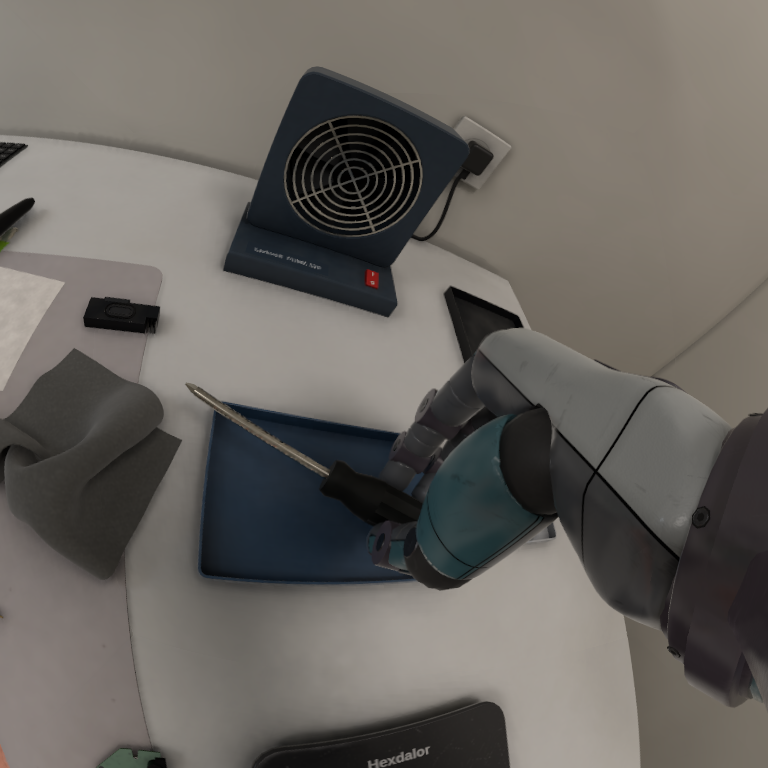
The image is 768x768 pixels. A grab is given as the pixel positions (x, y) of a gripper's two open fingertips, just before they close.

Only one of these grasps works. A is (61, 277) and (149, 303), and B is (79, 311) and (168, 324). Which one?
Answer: B

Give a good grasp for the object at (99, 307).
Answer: [[115, 341], [129, 295]]

